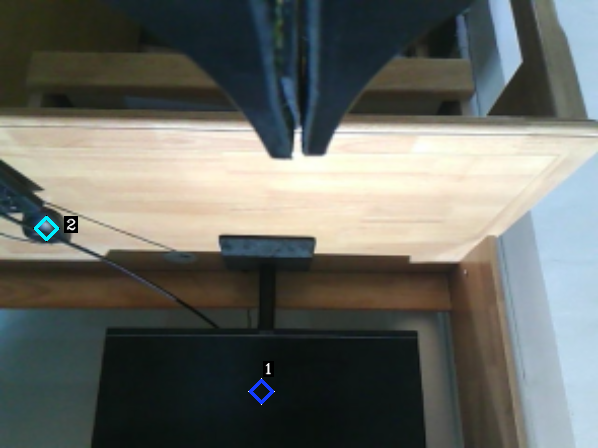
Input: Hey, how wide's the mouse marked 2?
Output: Approximately 6.5 cm
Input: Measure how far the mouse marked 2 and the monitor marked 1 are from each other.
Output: Approximately 42.6 cm
